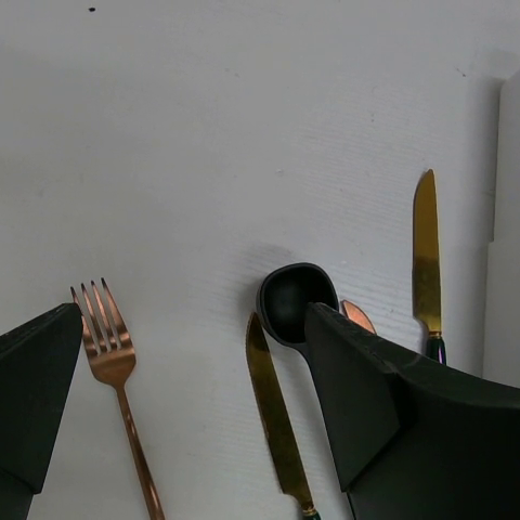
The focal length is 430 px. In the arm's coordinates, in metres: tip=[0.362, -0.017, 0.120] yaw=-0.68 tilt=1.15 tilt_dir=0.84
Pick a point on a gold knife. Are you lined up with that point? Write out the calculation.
Gold knife: pixel (274, 417)
Going straight down, the gripper lands at: (178, 339)
Gap right in the picture ≈ 0.057 m
Gap up in the picture ≈ -0.045 m
Picture right, in the arm's axes = (cos(yaw), sin(yaw)) = (cos(-0.68), sin(-0.68)) = (0.778, -0.629)
Picture up, in the arm's axes = (-sin(yaw), cos(yaw)) = (0.629, 0.778)
Move = gap right * picture right + gap up * picture up = 0.057 * (0.778, -0.629) + (-0.045) * (0.629, 0.778) = (0.016, -0.071) m
Target = tip + move = (0.362, -0.017) + (0.016, -0.071) = (0.378, -0.088) m
Length of the move = sqrt(0.016^2 + (-0.071)^2) = 0.073 m
Lined up (within 0.02 m)? 0.073 >= 0.02, so no
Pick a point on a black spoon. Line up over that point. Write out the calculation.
Black spoon: pixel (294, 303)
Going straight down, the gripper lands at: (178, 339)
Gap right in the picture ≈ 0.068 m
Gap up in the picture ≈ 0.020 m
Picture right, in the arm's axes = (cos(yaw), sin(yaw)) = (cos(-0.68), sin(-0.68)) = (0.778, -0.629)
Picture up, in the arm's axes = (-sin(yaw), cos(yaw)) = (0.629, 0.778)
Move = gap right * picture right + gap up * picture up = 0.068 * (0.778, -0.629) + 0.020 * (0.629, 0.778) = (0.065, -0.027) m
Target = tip + move = (0.362, -0.017) + (0.065, -0.027) = (0.427, -0.044) m
Length of the move = sqrt(0.065^2 + (-0.027)^2) = 0.070 m
Lined up already (within 0.02 m)? 0.070 >= 0.02, so no
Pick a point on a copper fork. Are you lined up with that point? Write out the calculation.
Copper fork: pixel (117, 363)
Going straight down, the gripper lands at: (178, 339)
Gap right in the picture ≈ -0.036 m
Gap up in the picture ≈ -0.013 m
Picture right, in the arm's axes = (cos(yaw), sin(yaw)) = (cos(-0.68), sin(-0.68)) = (0.778, -0.629)
Picture up, in the arm's axes = (-sin(yaw), cos(yaw)) = (0.629, 0.778)
Move = gap right * picture right + gap up * picture up = -0.036 * (0.778, -0.629) + (-0.013) * (0.629, 0.778) = (-0.036, 0.013) m
Target = tip + move = (0.362, -0.017) + (-0.036, 0.013) = (0.326, -0.004) m
Length of the move = sqrt((-0.036)^2 + 0.013^2) = 0.038 m
Lined up (within 0.02 m)? 0.038 >= 0.02, so no
